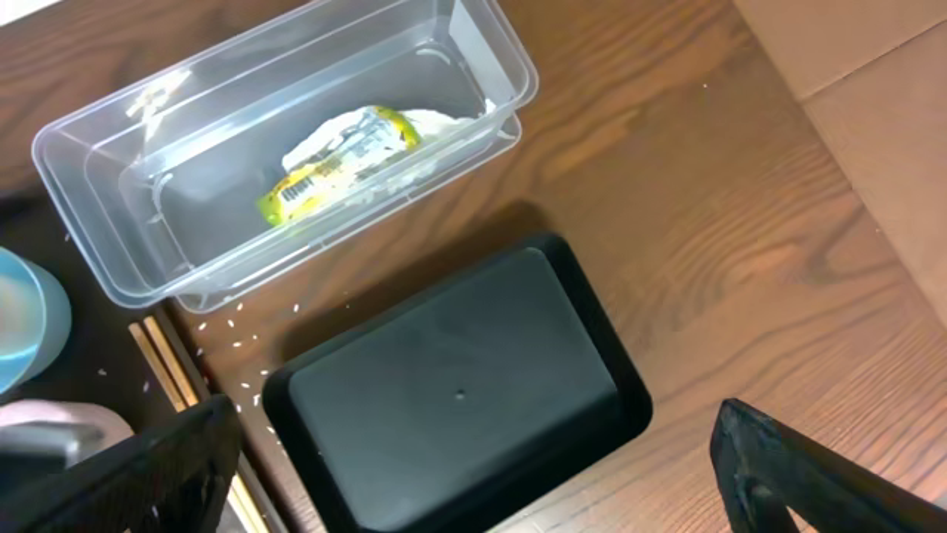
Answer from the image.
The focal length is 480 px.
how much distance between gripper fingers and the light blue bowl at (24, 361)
roughly 40.4 cm

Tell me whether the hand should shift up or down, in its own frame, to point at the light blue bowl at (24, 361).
down

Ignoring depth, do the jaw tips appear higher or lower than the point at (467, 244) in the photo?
lower

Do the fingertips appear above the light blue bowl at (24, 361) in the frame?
no

